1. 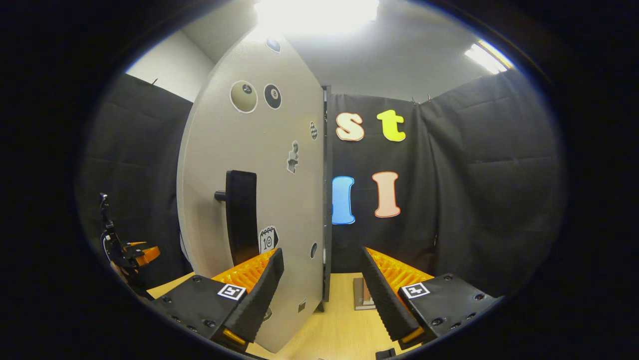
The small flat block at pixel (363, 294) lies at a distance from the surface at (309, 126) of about 69.3 cm.
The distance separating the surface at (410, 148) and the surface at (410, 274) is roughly 93.9 cm.
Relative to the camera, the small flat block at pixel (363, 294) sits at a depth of 47.2 cm.
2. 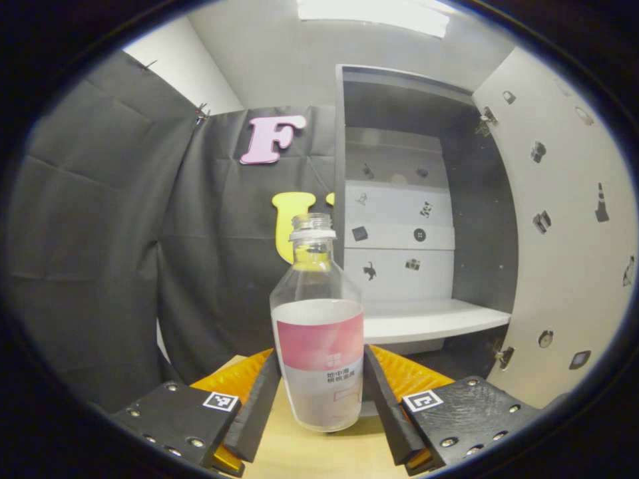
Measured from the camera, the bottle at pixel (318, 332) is 10.5 cm away.
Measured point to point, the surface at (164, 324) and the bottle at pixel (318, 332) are 107.6 cm apart.
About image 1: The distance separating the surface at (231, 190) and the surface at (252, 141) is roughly 9.4 cm.
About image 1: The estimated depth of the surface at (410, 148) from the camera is 82.7 cm.
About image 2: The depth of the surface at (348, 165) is 64.9 cm.
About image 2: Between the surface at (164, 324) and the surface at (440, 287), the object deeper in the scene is the surface at (164, 324).
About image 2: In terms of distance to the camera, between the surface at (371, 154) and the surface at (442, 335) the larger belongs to the surface at (371, 154).
